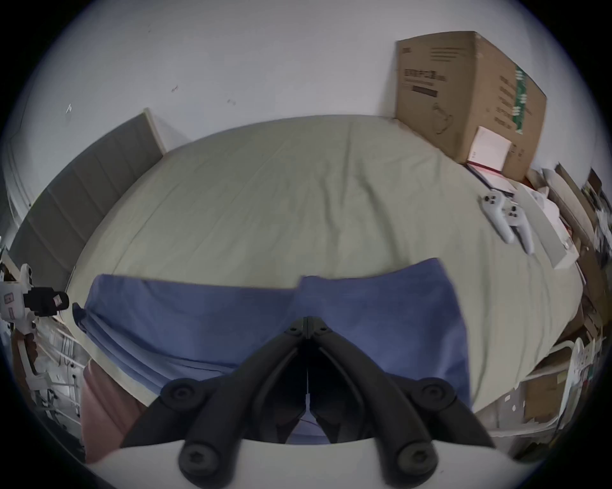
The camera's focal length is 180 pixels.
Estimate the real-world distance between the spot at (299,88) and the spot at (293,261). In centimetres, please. 97.9 centimetres.
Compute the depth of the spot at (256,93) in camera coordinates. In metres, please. 0.729 metres.
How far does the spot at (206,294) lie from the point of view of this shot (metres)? 0.211 metres.
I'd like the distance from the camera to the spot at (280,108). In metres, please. 0.808 metres.
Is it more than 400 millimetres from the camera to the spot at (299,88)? Yes.
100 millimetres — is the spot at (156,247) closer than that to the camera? No.
